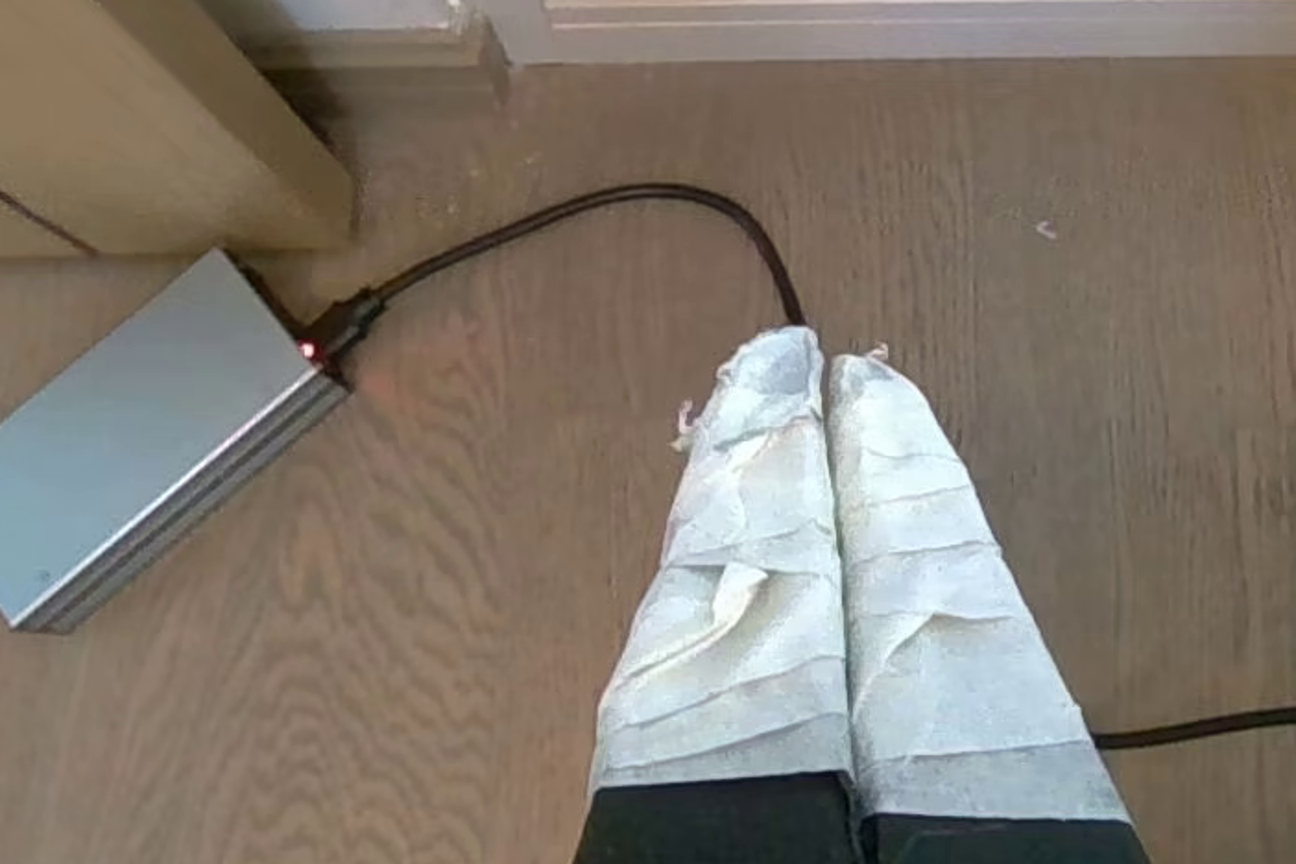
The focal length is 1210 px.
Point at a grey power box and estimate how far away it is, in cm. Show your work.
Pixel: (191, 396)
Opposite edges: (64, 371), (192, 523)
Size in the image = √((192 - 64)² + (523 - 371)²) = 199 px
Actual size ≈ 11.4 cm
Distance = focal length · actual size / size in the image = 1210 · 11.4 / 199 = 69.3 cm
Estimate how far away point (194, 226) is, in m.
0.69
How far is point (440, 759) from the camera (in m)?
0.67
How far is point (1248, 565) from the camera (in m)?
0.66
